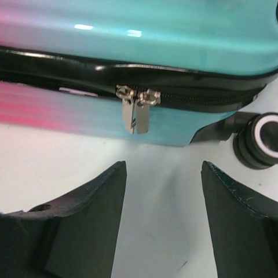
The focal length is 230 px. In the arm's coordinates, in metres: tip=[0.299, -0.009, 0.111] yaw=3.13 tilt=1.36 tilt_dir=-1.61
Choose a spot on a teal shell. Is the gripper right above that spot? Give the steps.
Teal shell: pixel (151, 34)
Going straight down, the gripper lands at: (150, 199)
Gap right in the picture ~ -0.015 m
Gap up in the picture ~ 0.049 m
Picture right, in the arm's axes = (cos(yaw), sin(yaw)) = (cos(3.13), sin(3.13)) = (-1.000, 0.012)
Picture up, in the arm's axes = (-sin(yaw), cos(yaw)) = (-0.012, -1.000)
Move = gap right * picture right + gap up * picture up = -0.015 * (-1.000, 0.012) + 0.049 * (-0.012, -1.000) = (0.014, -0.049) m
New position = tip + move = (0.299, -0.009) + (0.014, -0.049) = (0.313, -0.058) m
Length of the move = sqrt(0.014**2 + (-0.049)**2) = 0.051 m
Lined up (within 0.02 m)? 0.051 >= 0.02, so no
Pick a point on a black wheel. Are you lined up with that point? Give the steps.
Black wheel: pixel (267, 139)
Going straight down, the gripper lands at: (150, 199)
Gap right in the picture ~ 0.116 m
Gap up in the picture ~ 0.054 m
Picture right, in the arm's axes = (cos(yaw), sin(yaw)) = (cos(3.13), sin(3.13)) = (-1.000, 0.012)
Picture up, in the arm's axes = (-sin(yaw), cos(yaw)) = (-0.012, -1.000)
Move = gap right * picture right + gap up * picture up = 0.116 * (-1.000, 0.012) + 0.054 * (-0.012, -1.000) = (-0.117, -0.053) m
New position = tip + move = (0.299, -0.009) + (-0.117, -0.053) = (0.182, -0.062) m
Length of the move = sqrt((-0.117)**2 + (-0.053)**2) = 0.128 m
Lined up (within 0.02 m)? 0.128 >= 0.02, so no
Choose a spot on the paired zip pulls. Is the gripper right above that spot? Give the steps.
Paired zip pulls: pixel (136, 113)
Going straight down, the gripper lands at: (150, 199)
Gap right in the picture ~ -0.020 m
Gap up in the picture ~ 0.039 m
Picture right, in the arm's axes = (cos(yaw), sin(yaw)) = (cos(3.13), sin(3.13)) = (-1.000, 0.012)
Picture up, in the arm's axes = (-sin(yaw), cos(yaw)) = (-0.012, -1.000)
Move = gap right * picture right + gap up * picture up = -0.020 * (-1.000, 0.012) + 0.039 * (-0.012, -1.000) = (0.020, -0.039) m
New position = tip + move = (0.299, -0.009) + (0.020, -0.039) = (0.319, -0.048) m
Length of the move = sqrt(0.020**2 + (-0.039)**2) = 0.044 m
Lined up (within 0.02 m)? 0.044 >= 0.02, so no
